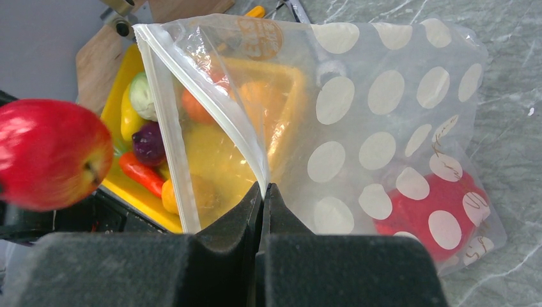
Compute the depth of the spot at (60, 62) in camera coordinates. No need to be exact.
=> Depth: 27 in.
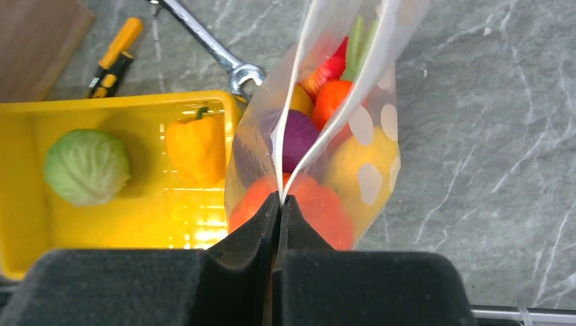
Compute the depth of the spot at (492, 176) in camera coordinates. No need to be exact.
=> Depth: 13 in.
